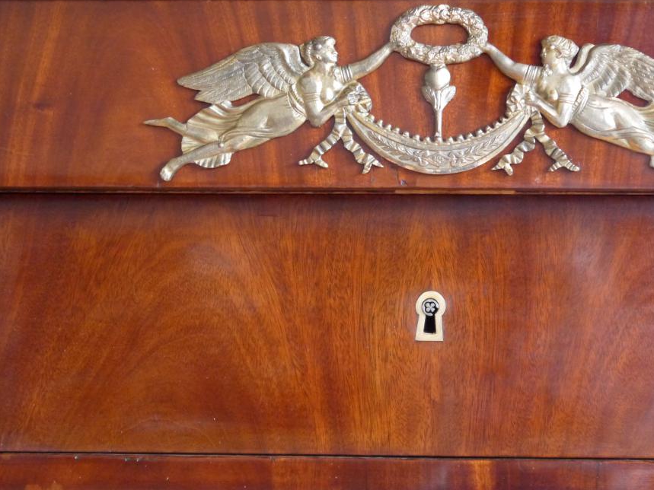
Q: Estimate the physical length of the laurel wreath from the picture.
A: About 67 mm.
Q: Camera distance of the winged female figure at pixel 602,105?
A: About 764 mm.
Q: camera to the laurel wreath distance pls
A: About 760 mm.
